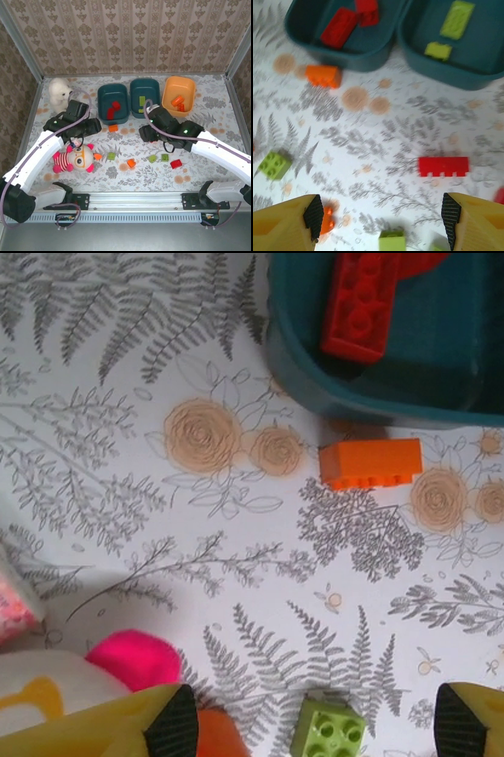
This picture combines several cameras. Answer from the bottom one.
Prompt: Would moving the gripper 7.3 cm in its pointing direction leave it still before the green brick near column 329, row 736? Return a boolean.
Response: true

